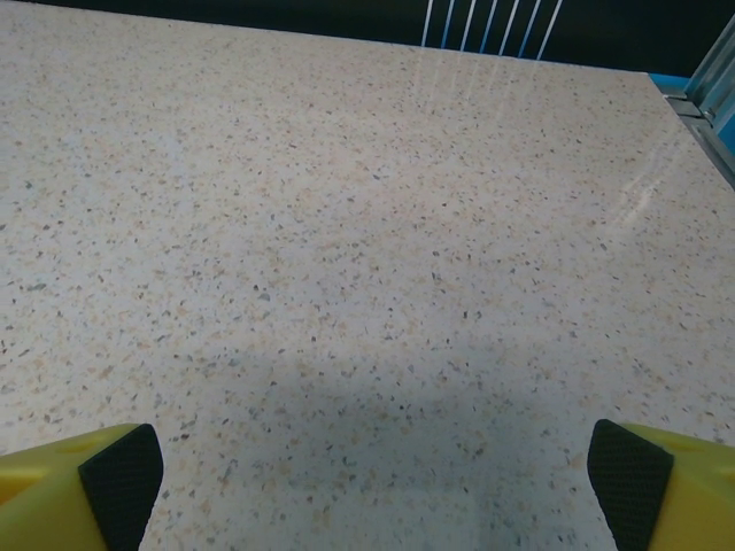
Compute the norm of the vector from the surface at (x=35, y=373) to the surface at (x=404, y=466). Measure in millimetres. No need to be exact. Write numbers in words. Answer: one hundred fifty millimetres
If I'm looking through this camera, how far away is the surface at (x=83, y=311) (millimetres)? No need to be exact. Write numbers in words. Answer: one hundred ninety-seven millimetres
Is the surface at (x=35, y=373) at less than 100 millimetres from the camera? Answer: no
